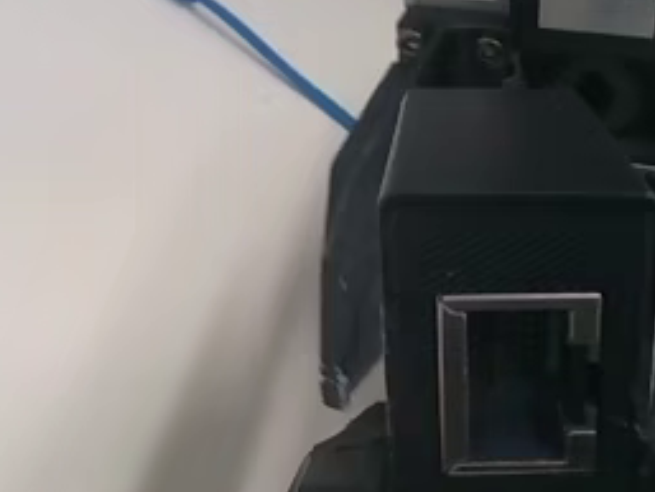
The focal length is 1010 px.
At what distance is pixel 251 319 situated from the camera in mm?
271

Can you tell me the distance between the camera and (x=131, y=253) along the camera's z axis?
28.2cm

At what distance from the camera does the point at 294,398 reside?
24.9 centimetres

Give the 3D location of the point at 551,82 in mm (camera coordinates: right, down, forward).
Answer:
(36, -26, 162)

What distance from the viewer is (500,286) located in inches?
3.11

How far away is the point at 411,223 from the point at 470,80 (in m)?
0.091

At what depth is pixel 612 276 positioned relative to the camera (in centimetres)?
7.8

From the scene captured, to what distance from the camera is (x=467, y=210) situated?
7.9cm

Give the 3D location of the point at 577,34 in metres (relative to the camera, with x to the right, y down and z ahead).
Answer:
(0.038, -0.032, 0.155)

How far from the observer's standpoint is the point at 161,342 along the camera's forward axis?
0.832 ft

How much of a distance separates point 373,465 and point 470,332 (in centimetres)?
1.5

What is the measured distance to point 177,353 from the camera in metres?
0.251

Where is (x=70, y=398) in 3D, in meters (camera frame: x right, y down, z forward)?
(-0.057, 0.035, 0.228)

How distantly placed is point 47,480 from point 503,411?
14.9cm

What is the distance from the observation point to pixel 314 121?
0.397 meters
